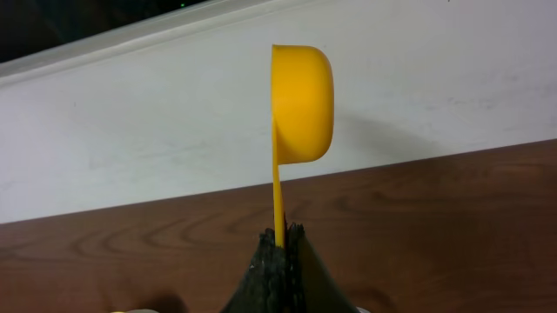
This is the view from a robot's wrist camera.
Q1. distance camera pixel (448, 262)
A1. 438 mm

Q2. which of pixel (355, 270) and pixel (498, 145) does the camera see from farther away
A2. pixel (498, 145)

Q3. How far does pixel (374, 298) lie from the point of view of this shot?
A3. 427 mm

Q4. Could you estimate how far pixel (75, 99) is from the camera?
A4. 509 mm

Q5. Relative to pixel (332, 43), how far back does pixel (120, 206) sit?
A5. 285 mm

